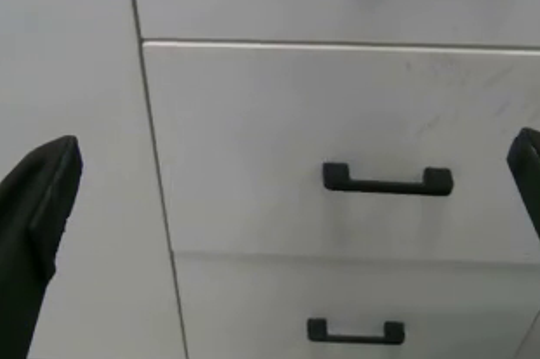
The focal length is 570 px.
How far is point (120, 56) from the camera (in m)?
0.395
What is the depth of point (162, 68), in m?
0.401
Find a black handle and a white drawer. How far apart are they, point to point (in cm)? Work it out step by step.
Black handle: at (393, 337), depth ≈ 57.3 cm
White drawer: at (462, 307), depth ≈ 55.3 cm
Difference in the image plane ≈ 7.2 cm
Depth difference = 57.3 − 55.3 = 2.0 cm
Straight-line distance = √(difference in the image plane² + depth difference²) = √(7.2² + 2.0²) = 7.5 cm
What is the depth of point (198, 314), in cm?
57.4
